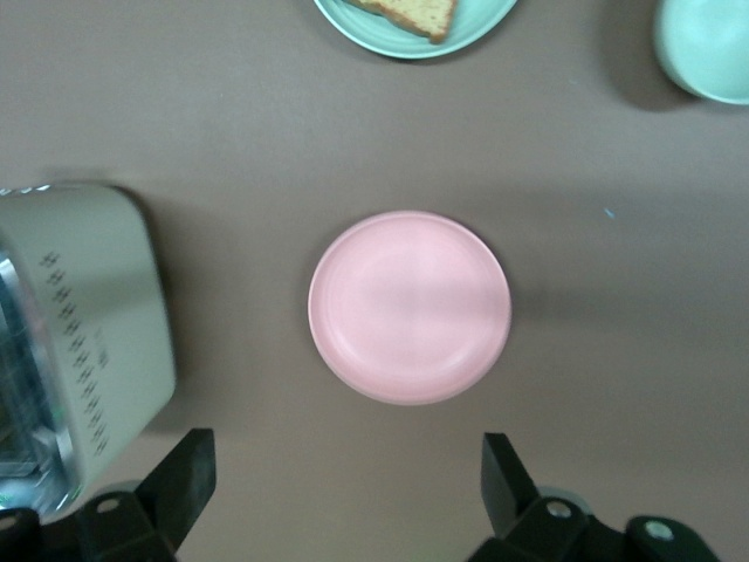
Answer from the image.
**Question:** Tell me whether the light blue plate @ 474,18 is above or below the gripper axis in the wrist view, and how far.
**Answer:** 26.9cm up.

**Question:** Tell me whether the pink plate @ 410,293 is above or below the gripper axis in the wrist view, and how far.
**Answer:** 2.9cm up.

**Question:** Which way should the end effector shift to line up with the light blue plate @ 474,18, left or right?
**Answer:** Right.

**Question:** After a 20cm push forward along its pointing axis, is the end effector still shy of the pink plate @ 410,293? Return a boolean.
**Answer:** True

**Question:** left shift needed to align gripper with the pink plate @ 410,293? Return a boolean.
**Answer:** False

